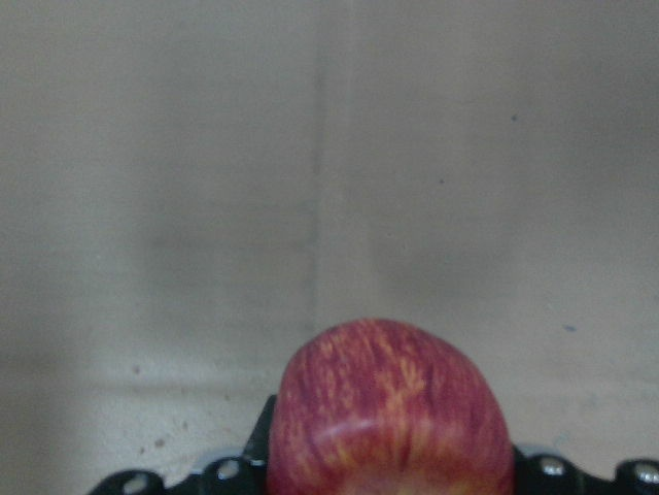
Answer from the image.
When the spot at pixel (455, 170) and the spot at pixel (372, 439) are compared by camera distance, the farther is the spot at pixel (455, 170).
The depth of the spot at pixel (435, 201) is 26.5 cm.
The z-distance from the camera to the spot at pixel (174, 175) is 25.8 cm.
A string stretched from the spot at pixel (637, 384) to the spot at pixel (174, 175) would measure 29.0 cm.
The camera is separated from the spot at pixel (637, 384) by 27.8 cm.
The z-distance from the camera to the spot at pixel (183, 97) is 25.5 cm.
